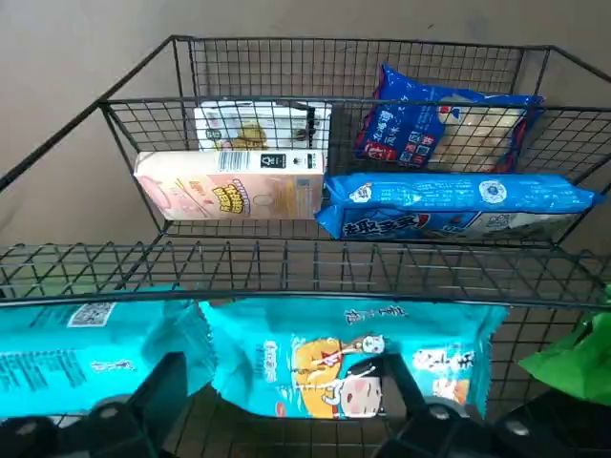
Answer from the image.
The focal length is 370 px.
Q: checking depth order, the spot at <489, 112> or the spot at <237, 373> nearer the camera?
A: The spot at <237, 373>.
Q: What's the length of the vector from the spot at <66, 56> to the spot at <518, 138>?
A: ~56 centimetres.
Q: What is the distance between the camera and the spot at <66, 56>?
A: ~45 centimetres.
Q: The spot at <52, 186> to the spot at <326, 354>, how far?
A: ~54 centimetres.
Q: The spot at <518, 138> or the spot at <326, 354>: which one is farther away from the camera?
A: The spot at <518, 138>.
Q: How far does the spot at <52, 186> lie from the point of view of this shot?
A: ~53 centimetres.
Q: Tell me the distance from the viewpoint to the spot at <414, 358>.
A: ~15 centimetres.
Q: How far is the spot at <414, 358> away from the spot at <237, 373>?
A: ~8 centimetres.
